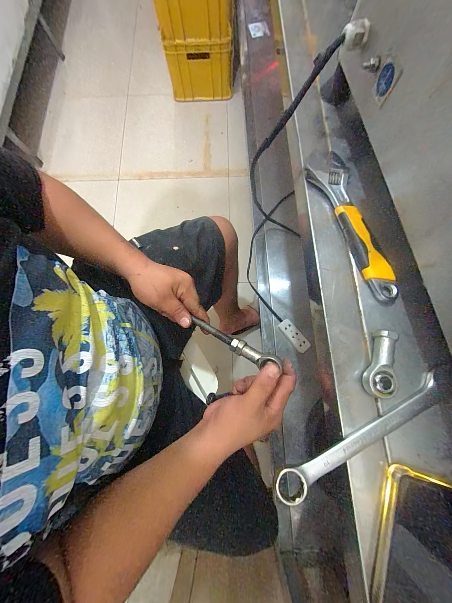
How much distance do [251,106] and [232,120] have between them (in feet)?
0.97

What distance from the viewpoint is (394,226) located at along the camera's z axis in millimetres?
230

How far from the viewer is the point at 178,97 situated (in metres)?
1.41

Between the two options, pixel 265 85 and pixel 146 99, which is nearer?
pixel 265 85

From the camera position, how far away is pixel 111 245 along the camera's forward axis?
345 millimetres

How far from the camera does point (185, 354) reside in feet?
1.89

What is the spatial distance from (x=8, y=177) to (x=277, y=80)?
1.11 meters

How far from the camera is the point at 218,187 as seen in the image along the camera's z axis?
120.8 cm

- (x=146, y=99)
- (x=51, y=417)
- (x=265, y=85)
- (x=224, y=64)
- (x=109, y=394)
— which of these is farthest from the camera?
(x=146, y=99)

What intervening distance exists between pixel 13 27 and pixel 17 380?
191.8 centimetres

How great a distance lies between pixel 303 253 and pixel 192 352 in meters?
0.50

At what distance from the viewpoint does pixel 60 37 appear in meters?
1.44

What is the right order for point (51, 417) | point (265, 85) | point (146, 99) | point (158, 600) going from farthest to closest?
1. point (146, 99)
2. point (265, 85)
3. point (158, 600)
4. point (51, 417)

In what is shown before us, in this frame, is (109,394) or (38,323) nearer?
(38,323)

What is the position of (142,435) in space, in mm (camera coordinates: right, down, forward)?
(-131, 210, 346)

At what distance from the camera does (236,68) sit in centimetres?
121.9

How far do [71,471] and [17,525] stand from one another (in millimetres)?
57

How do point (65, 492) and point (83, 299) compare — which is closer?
point (65, 492)

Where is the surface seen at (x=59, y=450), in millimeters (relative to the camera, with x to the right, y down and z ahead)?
(-159, 141, 211)

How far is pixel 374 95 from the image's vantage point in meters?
0.22

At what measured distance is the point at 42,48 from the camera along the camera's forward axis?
1391 millimetres

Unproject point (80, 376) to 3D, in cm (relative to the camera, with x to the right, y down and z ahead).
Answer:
(-16.9, 8.7, 25.9)

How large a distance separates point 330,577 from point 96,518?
64.0cm
